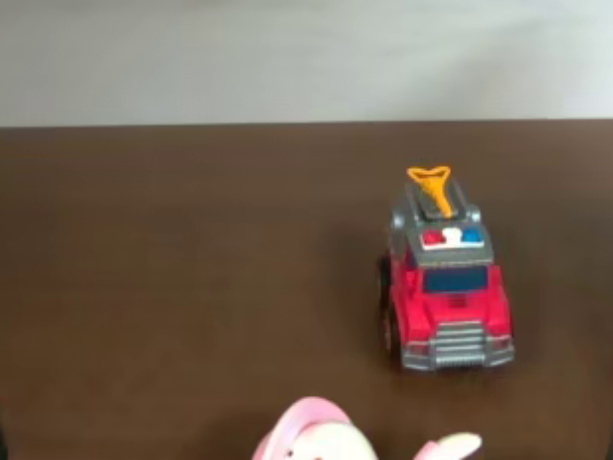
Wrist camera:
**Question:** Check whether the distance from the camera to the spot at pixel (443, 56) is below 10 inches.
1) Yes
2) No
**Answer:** 2) No

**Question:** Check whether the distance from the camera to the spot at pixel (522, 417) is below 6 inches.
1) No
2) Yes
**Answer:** 1) No

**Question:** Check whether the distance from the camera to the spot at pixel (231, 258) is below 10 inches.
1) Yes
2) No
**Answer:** 2) No

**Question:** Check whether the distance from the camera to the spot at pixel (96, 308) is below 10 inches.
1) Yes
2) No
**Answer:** 2) No

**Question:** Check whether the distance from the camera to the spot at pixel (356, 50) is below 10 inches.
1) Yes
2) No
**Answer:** 2) No

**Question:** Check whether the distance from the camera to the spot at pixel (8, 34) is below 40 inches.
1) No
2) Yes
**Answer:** 2) Yes

